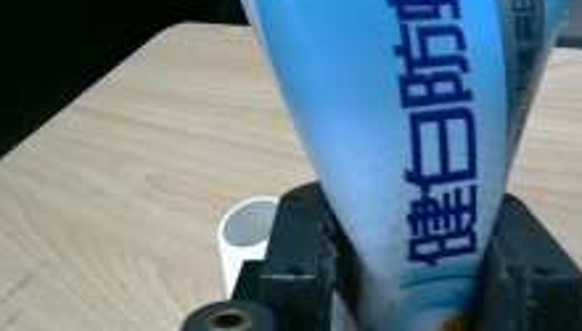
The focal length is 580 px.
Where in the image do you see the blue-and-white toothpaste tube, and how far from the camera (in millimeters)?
[408,75], 71 millimeters

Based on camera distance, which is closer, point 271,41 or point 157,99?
point 271,41

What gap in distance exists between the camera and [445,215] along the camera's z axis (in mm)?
76

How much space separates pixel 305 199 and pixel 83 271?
27.8 cm

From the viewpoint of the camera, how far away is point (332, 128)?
74 millimetres

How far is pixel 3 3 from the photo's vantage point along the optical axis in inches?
46.39

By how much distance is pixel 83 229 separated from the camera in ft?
1.217

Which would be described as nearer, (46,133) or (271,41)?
(271,41)

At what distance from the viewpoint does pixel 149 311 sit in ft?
0.981

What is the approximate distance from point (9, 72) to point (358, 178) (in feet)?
4.191

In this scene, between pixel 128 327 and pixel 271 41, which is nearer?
pixel 271 41

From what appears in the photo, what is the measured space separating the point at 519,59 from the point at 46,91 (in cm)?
133.1

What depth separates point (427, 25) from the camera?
0.228 ft

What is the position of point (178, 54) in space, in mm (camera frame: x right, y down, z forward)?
(-97, -98, 525)

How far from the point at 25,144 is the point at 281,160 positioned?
0.245 m

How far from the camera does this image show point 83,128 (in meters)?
0.478

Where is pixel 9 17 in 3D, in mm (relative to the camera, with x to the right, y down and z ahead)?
(-544, -287, 1189)

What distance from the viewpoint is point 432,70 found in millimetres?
70
